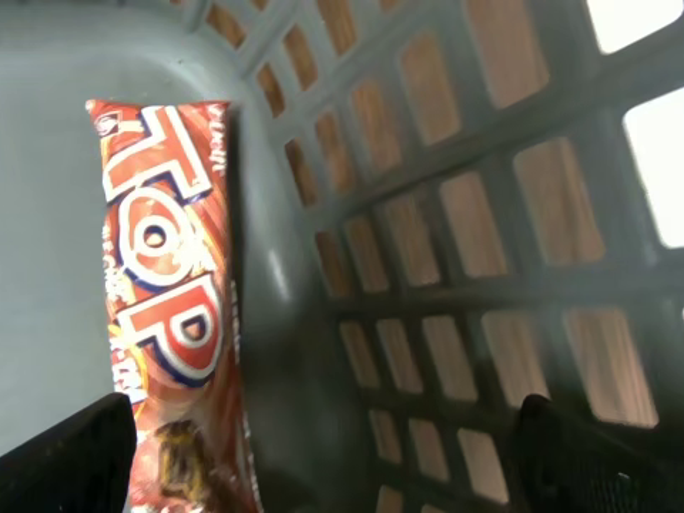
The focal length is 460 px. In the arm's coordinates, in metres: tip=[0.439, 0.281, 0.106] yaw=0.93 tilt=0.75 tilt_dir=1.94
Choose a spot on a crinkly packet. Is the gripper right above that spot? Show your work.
Crinkly packet: at (164, 141)
Spot straight below the gripper: (227, 384)
Gap right in the picture ≈ -0.026 m
Gap up in the picture ≈ 0.079 m
Picture right, in the arm's axes = (cos(yaw), sin(yaw)) = (cos(0.93), sin(0.93)) = (0.598, 0.802)
Picture up, in the arm's axes = (-sin(yaw), cos(yaw)) = (-0.802, 0.598)
Move = gap right × picture right + gap up × picture up = -0.026 × (0.598, 0.802) + 0.079 × (-0.802, 0.598) = (-0.079, 0.026) m
New position = tip + move = (0.439, 0.281) + (-0.079, 0.026) = (0.360, 0.307) m
Length of the move = √((-0.079)² + 0.026²) = 0.083 m
Lined up (within 0.02 m)? 0.083 ≥ 0.02, so no
